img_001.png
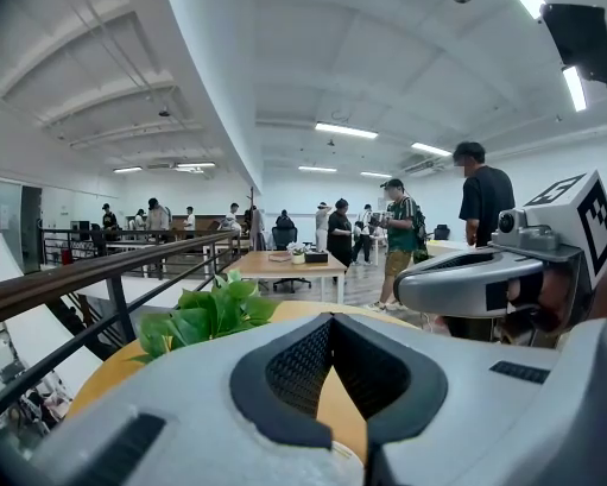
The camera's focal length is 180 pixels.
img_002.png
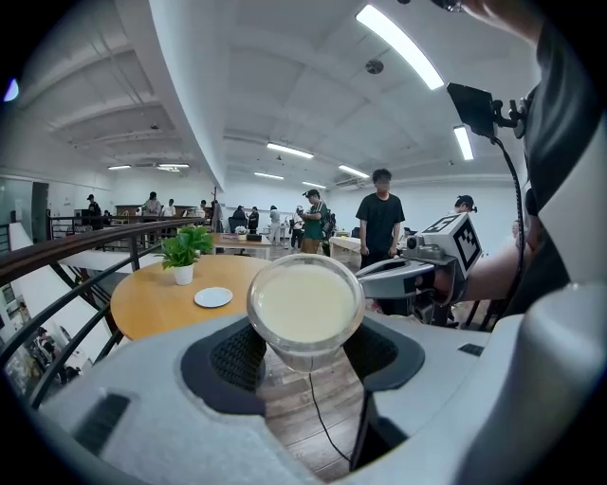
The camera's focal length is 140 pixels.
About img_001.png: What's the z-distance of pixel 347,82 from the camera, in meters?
2.28 m

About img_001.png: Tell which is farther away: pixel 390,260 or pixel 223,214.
pixel 223,214

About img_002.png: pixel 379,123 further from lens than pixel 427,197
nope

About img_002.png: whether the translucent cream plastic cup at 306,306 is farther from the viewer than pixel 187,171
nope

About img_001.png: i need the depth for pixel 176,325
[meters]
0.23 m

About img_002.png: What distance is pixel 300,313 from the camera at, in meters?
0.06 m

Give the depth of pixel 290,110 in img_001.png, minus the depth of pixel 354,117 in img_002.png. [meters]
0.57 m

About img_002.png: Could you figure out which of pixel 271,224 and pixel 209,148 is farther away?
pixel 271,224

